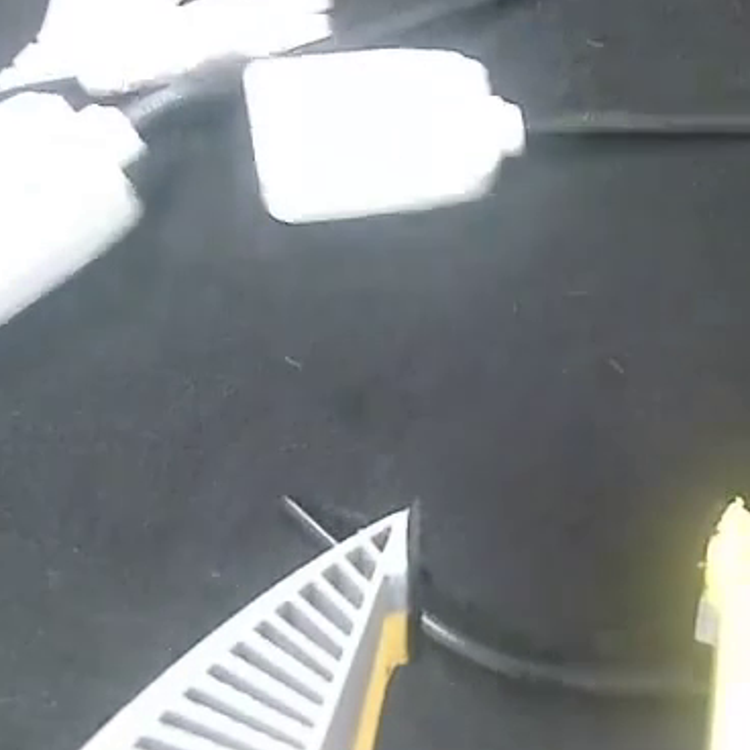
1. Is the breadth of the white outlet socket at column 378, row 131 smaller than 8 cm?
Yes.
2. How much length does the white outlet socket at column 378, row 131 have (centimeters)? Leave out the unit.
6.2
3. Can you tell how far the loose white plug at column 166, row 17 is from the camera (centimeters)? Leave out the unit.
20.7
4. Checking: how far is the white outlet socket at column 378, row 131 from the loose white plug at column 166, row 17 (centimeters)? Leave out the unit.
5.4
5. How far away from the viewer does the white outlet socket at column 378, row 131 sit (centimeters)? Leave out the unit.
20.3
